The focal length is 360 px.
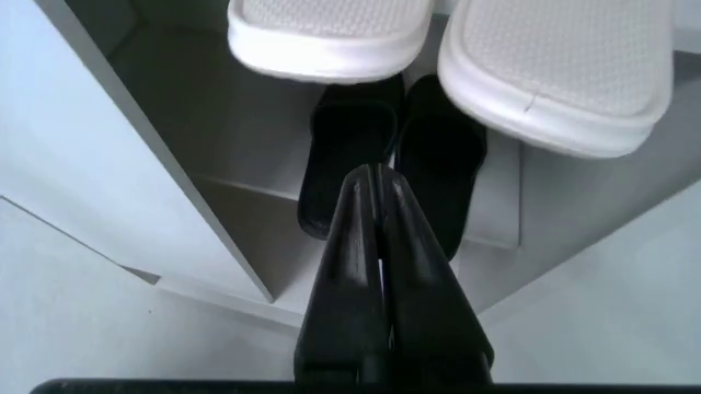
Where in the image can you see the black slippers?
(433,159)

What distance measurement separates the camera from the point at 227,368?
55.8 centimetres

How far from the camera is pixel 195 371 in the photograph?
56.4 centimetres

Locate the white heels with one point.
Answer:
[559,66]

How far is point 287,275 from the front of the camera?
1.730 ft

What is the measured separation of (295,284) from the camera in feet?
1.70

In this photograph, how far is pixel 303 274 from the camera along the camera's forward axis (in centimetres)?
52.9
